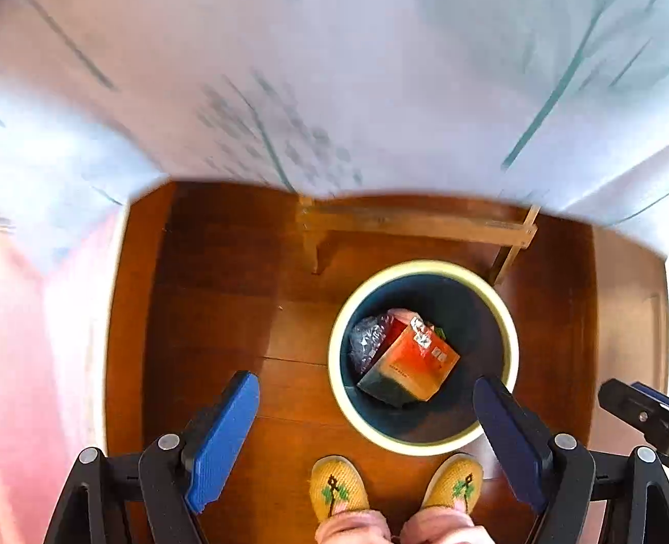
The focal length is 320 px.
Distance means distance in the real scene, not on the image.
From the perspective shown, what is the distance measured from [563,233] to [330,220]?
1.973 ft

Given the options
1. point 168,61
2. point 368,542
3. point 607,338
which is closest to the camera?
point 168,61

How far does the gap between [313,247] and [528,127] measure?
519mm

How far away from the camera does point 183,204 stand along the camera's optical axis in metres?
0.694

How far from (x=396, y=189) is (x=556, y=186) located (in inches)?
3.43

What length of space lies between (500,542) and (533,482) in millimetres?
805

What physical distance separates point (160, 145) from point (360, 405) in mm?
395

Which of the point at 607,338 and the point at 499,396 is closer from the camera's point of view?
the point at 499,396

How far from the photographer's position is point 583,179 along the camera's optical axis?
117 mm

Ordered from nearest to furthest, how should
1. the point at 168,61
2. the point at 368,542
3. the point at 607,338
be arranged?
1. the point at 168,61
2. the point at 368,542
3. the point at 607,338

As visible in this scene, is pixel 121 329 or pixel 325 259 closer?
pixel 121 329

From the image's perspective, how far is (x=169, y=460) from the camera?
0.207 ft

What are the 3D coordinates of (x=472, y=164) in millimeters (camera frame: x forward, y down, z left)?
(129, -50, -61)

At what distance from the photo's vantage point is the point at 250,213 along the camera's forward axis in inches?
27.13

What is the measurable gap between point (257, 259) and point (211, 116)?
1.866 ft

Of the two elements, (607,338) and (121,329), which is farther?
(607,338)

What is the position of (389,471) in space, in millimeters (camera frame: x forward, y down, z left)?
(556, 409, -105)

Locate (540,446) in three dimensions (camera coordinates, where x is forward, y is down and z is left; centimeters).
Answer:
(6.1, 4.5, -5.3)

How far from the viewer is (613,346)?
454mm

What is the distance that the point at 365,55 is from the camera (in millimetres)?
77

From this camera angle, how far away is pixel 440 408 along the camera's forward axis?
46.1cm

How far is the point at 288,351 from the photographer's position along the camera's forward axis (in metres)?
0.624

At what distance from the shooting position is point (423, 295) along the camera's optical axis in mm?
494
